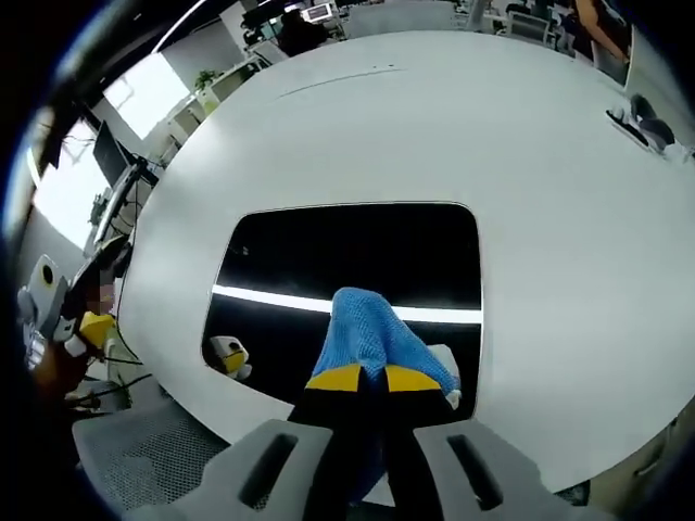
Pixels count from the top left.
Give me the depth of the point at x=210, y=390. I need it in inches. 6.2 inches
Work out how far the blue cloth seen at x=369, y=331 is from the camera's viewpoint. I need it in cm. 12.2 centimetres
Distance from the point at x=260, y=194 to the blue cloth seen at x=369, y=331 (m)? 0.203 metres
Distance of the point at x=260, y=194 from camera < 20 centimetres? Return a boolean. False
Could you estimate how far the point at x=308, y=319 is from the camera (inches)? 6.2 inches
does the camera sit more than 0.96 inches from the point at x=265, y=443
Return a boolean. True
